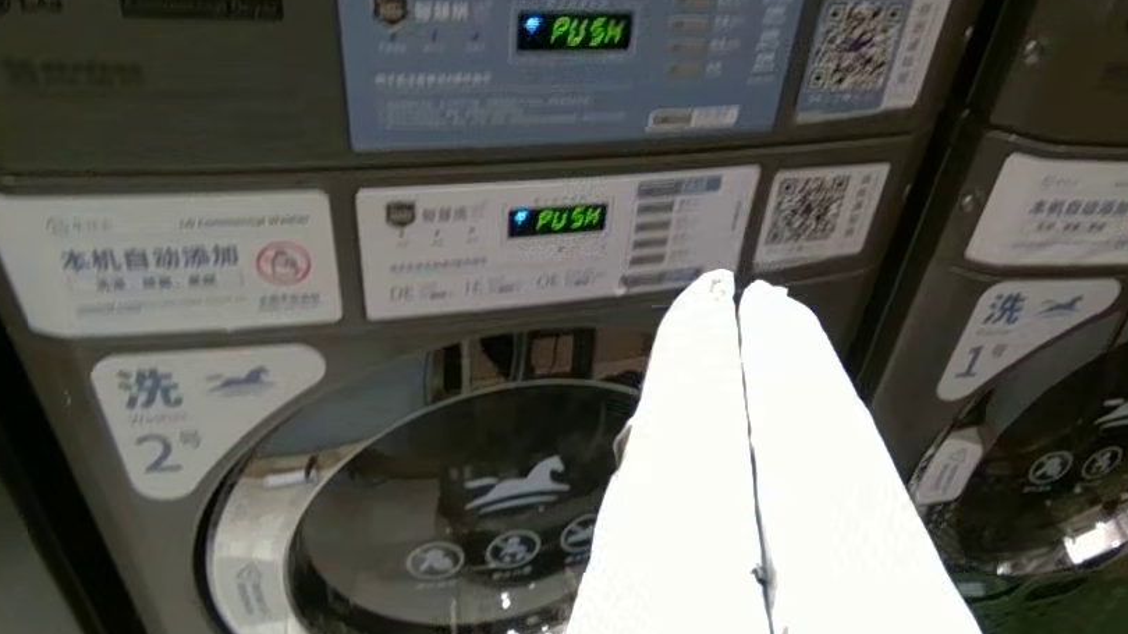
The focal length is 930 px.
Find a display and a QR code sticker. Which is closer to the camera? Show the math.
Display: pixel (549, 31), depth ≈ 53.9 cm
QR code sticker: pixel (865, 21), depth ≈ 61.4 cm
Compare the depths: 53.9 < 61.4
Answer: display
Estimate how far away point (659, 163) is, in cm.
63.2
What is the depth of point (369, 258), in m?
0.610
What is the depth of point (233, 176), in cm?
54.3
